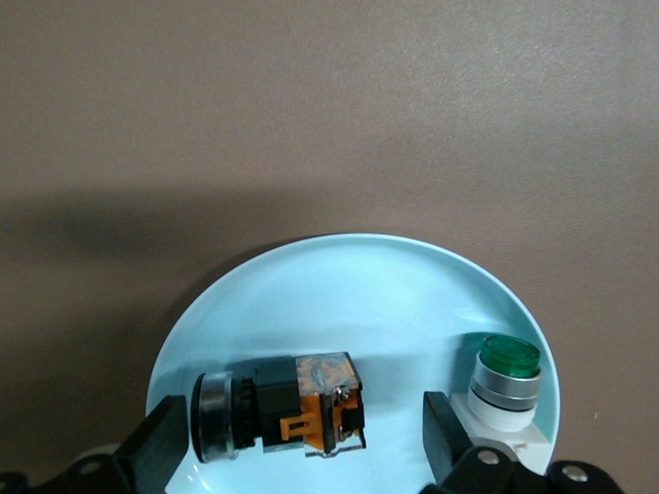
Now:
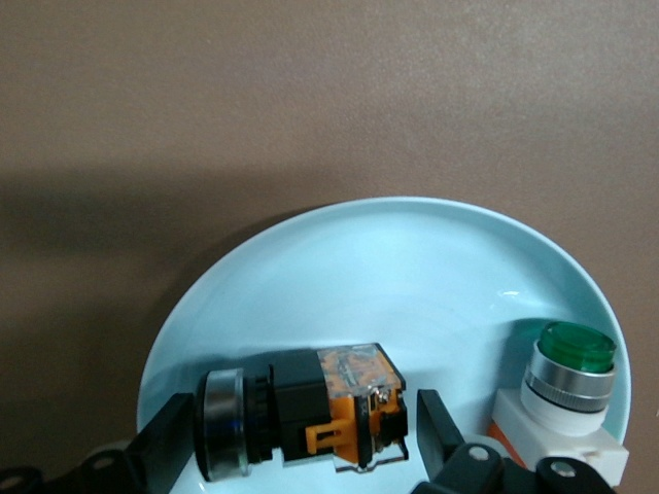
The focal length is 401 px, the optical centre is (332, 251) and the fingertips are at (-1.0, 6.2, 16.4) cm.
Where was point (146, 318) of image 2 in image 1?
[154, 329]
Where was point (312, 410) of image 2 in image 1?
[285, 405]
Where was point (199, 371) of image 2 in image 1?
[198, 372]
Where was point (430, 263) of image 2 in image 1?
[391, 286]
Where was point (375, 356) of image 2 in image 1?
[342, 363]
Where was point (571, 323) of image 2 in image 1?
[507, 336]
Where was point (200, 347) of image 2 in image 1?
[199, 353]
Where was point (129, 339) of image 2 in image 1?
[140, 346]
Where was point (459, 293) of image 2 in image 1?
[415, 311]
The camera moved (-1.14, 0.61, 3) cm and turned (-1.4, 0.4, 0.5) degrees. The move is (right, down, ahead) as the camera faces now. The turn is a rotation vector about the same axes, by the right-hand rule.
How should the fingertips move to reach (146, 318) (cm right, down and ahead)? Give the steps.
Same point in image 1: (154, 329)
Lens distortion: small
With the camera's turn undone = (154, 329) rotated by (1.4, -0.4, -0.5) degrees = (152, 321)
Parallax in x = 152 - 146 = 6 px, too small to triangulate
Depth ≈ 14.9 cm
Right of the camera = (x - centre x) * depth / focal length = (146 - 332) * 14.9 / 401 = -6.9 cm
Down from the camera = (y - centre y) * depth / focal length = (318 - 251) * 14.9 / 401 = 2.5 cm
From the fingertips = (right, down, depth) - fingertips = (-6.9, 2.5, 14.9) - (-1.0, 6.2, 16.4) = (-5.9, -3.7, -1.5) cm
If I closed now, would that point be between the fingertips? no
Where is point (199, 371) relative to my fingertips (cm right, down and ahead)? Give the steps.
Same point in image 1: (198, 372)
Lens distortion: small
With the camera's turn undone = (198, 372) rotated by (1.4, -0.4, -0.5) degrees = (197, 363)
Parallax in y = 363 - 371 = -8 px, too small to triangulate
Depth ≈ 15.0 cm
Right of the camera = (x - centre x) * depth / focal length = (199 - 332) * 15.0 / 401 = -5.0 cm
Down from the camera = (y - centre y) * depth / focal length = (371 - 251) * 15.0 / 401 = 4.5 cm
From the fingertips = (right, down, depth) - fingertips = (-5.0, 4.5, 15.0) - (-1.0, 6.2, 16.4) = (-4.0, -1.7, -1.4) cm
If I closed now, would that point be between the fingertips? no
